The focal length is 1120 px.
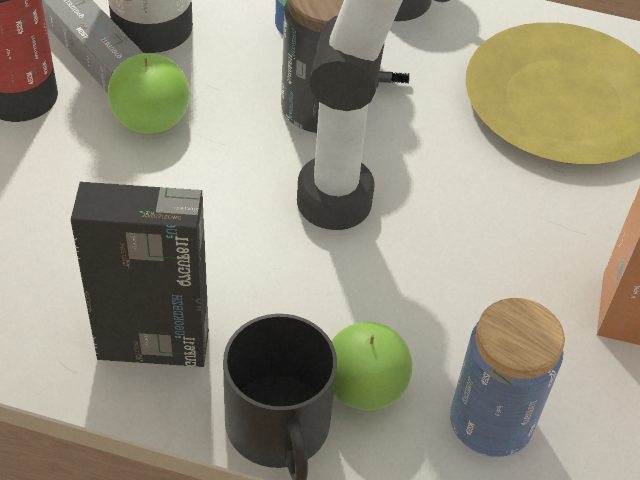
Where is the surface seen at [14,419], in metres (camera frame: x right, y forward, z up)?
(-0.254, 0.932, -0.149)

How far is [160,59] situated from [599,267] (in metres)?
0.46

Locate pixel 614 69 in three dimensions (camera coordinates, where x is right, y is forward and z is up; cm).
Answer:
(31.7, 120.3, 18.3)

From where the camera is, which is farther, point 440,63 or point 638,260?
point 440,63

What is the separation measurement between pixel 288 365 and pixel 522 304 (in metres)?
0.21

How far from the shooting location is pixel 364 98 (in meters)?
0.92

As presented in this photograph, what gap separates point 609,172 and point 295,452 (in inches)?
18.95

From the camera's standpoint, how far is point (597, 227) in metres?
1.07

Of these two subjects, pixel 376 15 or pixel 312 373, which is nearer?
pixel 376 15

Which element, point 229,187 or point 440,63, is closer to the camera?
point 229,187

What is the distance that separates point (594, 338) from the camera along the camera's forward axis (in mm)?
992

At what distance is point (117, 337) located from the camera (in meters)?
0.92

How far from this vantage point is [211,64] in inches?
46.80

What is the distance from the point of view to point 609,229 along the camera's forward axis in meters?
1.07

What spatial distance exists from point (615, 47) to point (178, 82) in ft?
1.57

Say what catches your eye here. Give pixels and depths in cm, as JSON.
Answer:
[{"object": "box", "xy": [143, 272], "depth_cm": 85.1}, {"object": "plate", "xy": [559, 92], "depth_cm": 118.3}]

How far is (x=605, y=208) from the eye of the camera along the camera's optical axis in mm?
1089

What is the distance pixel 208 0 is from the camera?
49.37 inches
